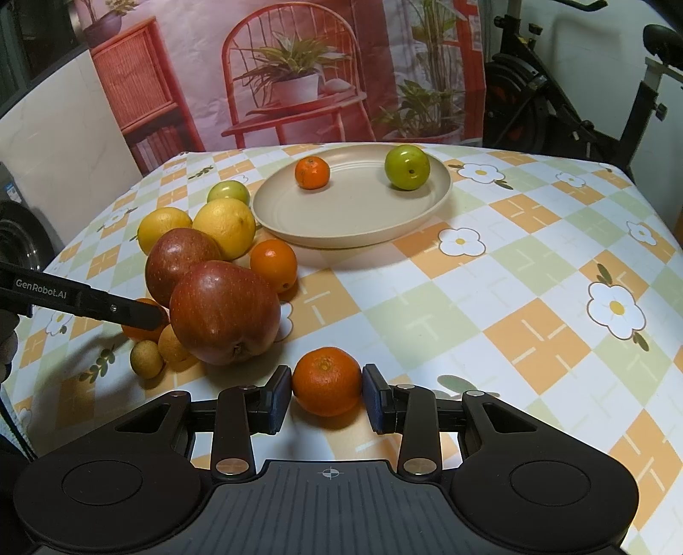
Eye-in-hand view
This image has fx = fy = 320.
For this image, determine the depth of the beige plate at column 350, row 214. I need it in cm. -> Somewhere near 29.4 cm.
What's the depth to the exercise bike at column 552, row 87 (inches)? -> Roughly 27.8 in from the viewpoint.
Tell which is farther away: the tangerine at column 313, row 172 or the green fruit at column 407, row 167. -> That would be the tangerine.
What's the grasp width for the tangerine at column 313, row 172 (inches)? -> Close to 1.5 in.
